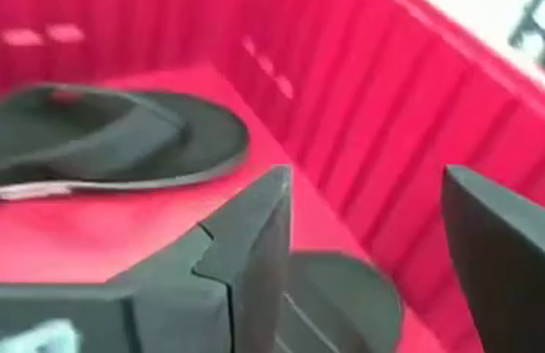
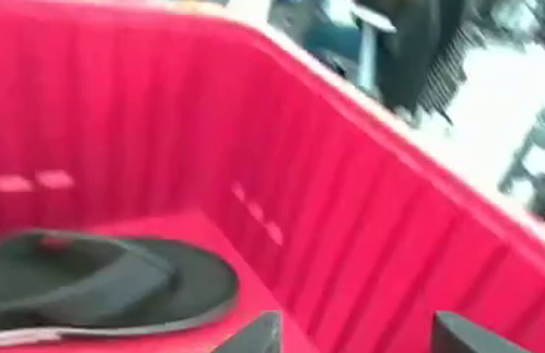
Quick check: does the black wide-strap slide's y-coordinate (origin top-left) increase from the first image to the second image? yes
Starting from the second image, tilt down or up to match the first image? down
